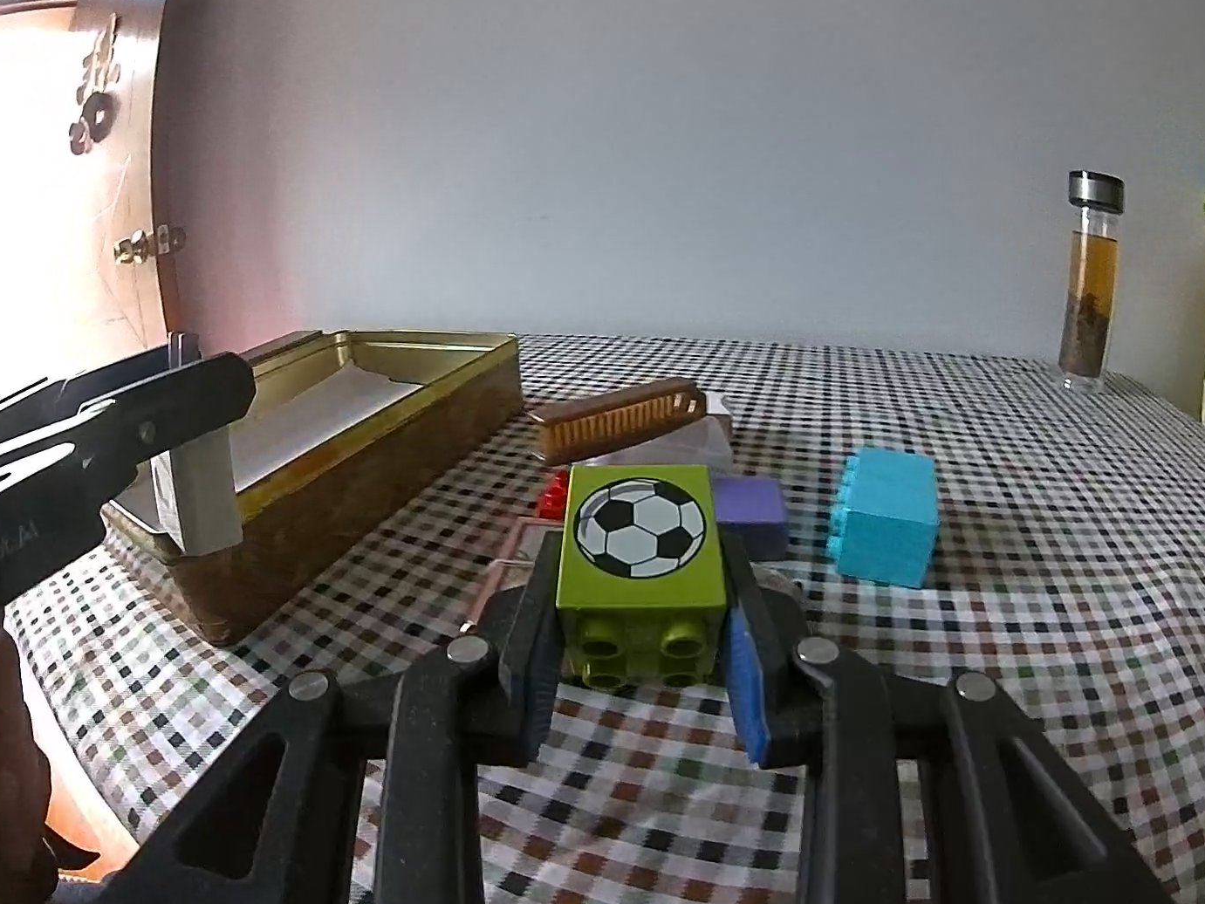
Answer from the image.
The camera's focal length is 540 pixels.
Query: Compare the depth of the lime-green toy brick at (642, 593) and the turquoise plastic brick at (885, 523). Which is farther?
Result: turquoise plastic brick
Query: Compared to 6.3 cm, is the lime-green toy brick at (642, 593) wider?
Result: No.
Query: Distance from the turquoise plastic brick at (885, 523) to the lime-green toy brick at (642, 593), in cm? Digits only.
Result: 12.9
